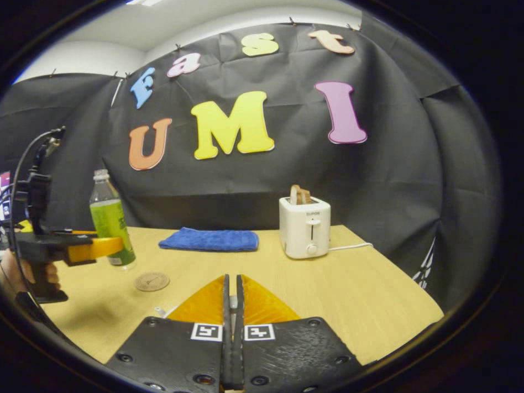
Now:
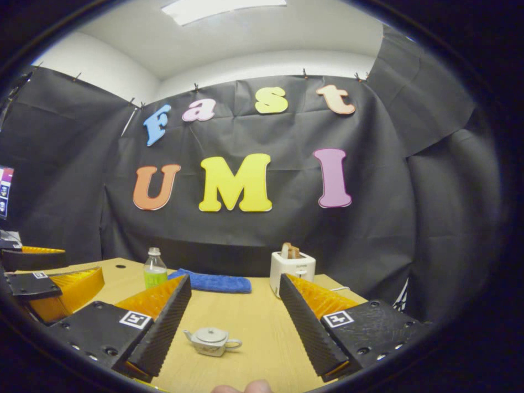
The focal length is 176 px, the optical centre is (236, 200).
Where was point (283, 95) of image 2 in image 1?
[272, 39]
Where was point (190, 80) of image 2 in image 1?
[172, 44]
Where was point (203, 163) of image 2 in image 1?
[194, 110]
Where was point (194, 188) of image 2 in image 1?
[188, 138]
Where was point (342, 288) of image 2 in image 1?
[365, 244]
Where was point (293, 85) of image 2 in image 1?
[282, 31]
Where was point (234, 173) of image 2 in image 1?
[228, 114]
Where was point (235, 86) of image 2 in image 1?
[219, 38]
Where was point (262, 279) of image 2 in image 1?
[271, 233]
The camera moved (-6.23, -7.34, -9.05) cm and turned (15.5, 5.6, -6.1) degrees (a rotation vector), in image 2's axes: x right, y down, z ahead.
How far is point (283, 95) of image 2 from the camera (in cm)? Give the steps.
In image 1: (272, 39)
Lens distortion: too large to triangulate
Depth by eye ~ 89.9 cm
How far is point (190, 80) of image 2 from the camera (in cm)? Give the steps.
In image 1: (172, 44)
Lens distortion: too large to triangulate
Depth by eye ~ 169.4 cm
